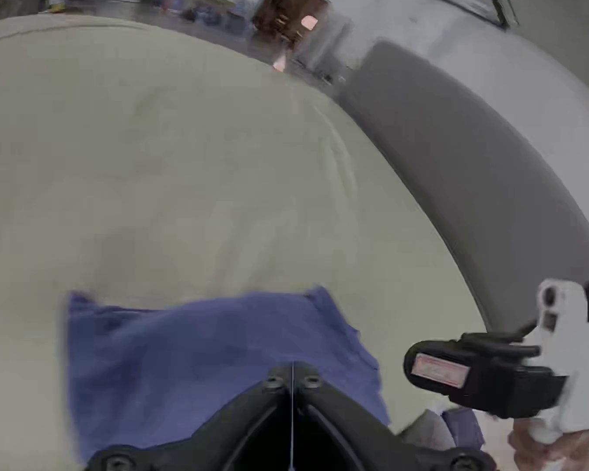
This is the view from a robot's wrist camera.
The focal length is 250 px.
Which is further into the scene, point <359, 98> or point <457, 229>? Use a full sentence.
Between point <457, 229> and point <359, 98>, the one that lies farther from the camera is point <359, 98>.
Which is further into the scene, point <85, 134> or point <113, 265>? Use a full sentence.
Between point <113, 265> and point <85, 134>, the one that lies farther from the camera is point <85, 134>.
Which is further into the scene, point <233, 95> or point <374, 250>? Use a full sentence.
Between point <374, 250> and point <233, 95>, the one that lies farther from the camera is point <233, 95>.
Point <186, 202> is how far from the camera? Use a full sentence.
From the lens, point <186, 202> is about 285mm away.
